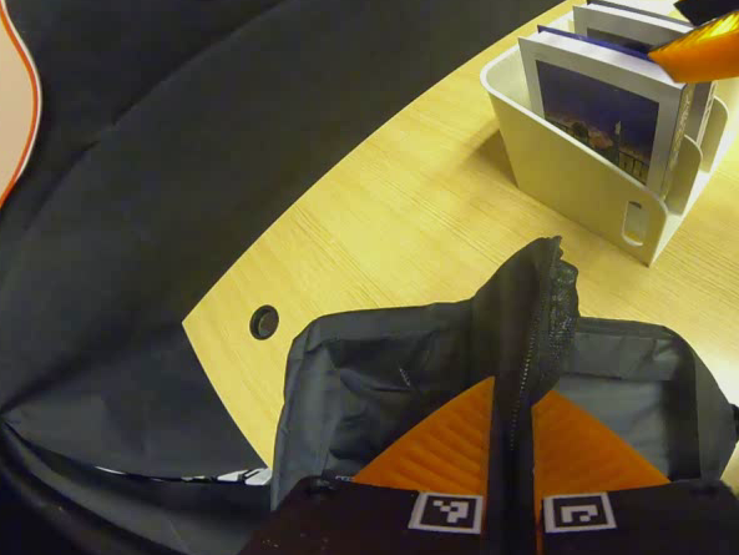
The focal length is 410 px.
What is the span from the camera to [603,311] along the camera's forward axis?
1.199 feet

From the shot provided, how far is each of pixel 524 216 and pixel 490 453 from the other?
0.42 metres

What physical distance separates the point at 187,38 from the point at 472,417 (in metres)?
0.46

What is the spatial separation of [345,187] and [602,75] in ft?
1.41

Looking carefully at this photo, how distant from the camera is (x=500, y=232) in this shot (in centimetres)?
46.0

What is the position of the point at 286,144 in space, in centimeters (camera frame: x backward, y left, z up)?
(-53.0, 12.8, 20.4)

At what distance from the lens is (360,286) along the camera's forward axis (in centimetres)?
51.7

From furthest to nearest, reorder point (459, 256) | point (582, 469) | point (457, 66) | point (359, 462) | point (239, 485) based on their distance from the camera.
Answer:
point (239, 485) → point (457, 66) → point (459, 256) → point (359, 462) → point (582, 469)

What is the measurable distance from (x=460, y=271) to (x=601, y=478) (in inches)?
15.70

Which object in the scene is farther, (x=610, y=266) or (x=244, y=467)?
(x=244, y=467)

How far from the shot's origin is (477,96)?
0.57 m

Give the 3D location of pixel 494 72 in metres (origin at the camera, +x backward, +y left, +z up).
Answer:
(-0.341, -0.115, 0.237)

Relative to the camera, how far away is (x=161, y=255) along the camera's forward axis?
1.750ft

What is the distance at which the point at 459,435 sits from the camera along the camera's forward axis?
106mm

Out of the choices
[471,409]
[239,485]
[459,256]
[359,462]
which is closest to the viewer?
[471,409]

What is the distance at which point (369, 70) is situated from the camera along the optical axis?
505mm

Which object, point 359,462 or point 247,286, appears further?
point 247,286

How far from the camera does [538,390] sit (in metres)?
0.12

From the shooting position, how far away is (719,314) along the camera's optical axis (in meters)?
0.30

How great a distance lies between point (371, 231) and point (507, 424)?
1.496 ft

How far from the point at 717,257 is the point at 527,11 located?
0.61m

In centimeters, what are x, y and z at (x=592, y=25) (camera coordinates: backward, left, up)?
(-27.2, -20.1, 28.5)

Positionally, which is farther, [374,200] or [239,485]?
[239,485]
